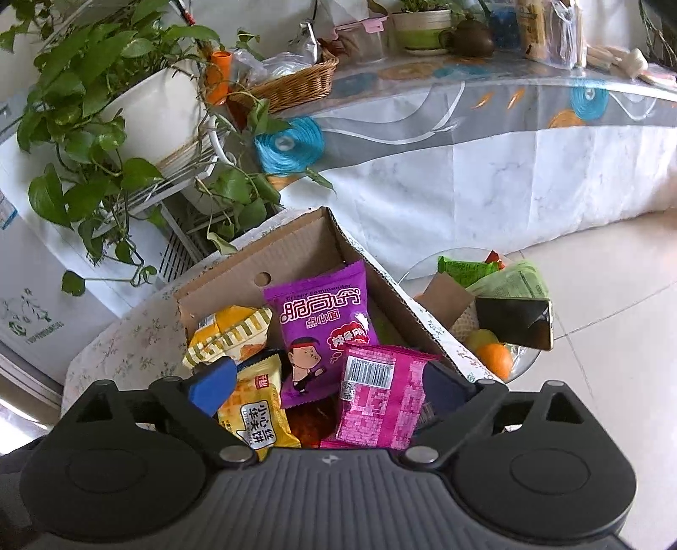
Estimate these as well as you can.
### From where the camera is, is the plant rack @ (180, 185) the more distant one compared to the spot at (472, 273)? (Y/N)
N

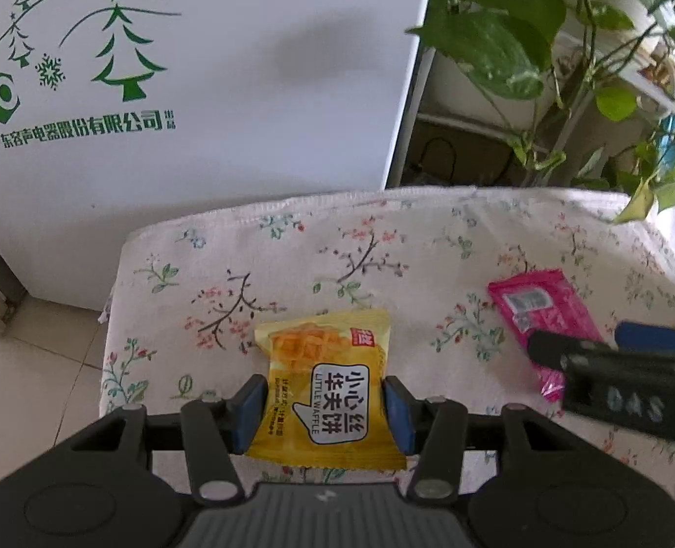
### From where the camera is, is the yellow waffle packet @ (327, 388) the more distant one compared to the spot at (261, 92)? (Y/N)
N

